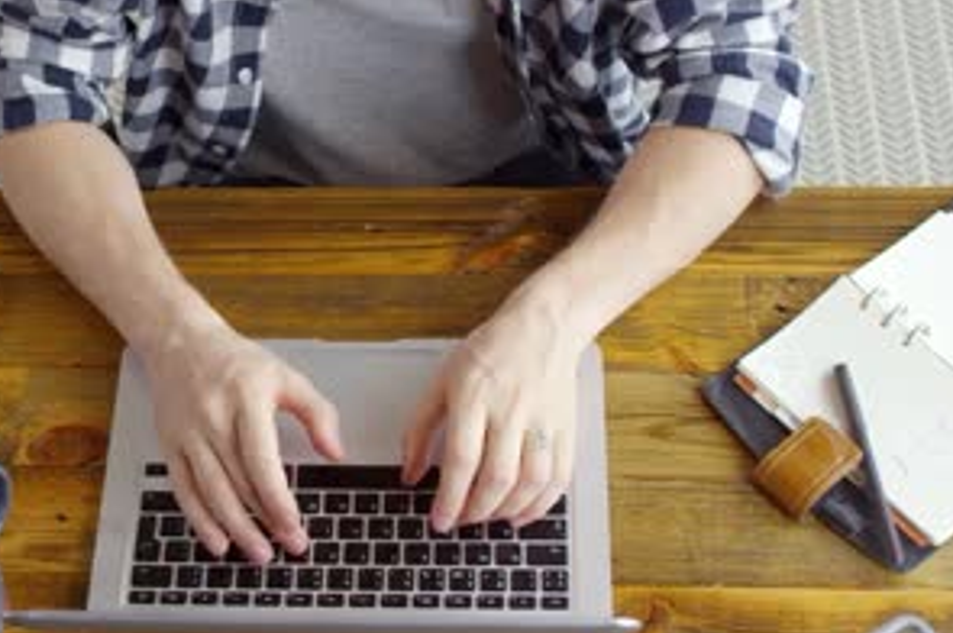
1. Taking depth into account, what's the distance between point [159, 508] and the silver laptop at [350, 540]? (in meters)
0.13 m.
2. Depth reading at the laptop keyboard? (in meters)
1.38 m.
3. how far away is the black pen from the camera in this shot
(in meters)
1.38 m.
4. What's the z-distance of the silver laptop from the camera? (in meters)
1.39 m.
